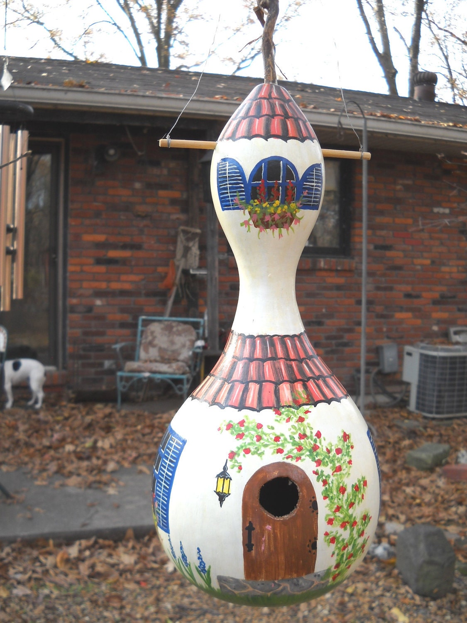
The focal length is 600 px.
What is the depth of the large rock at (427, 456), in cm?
507.0
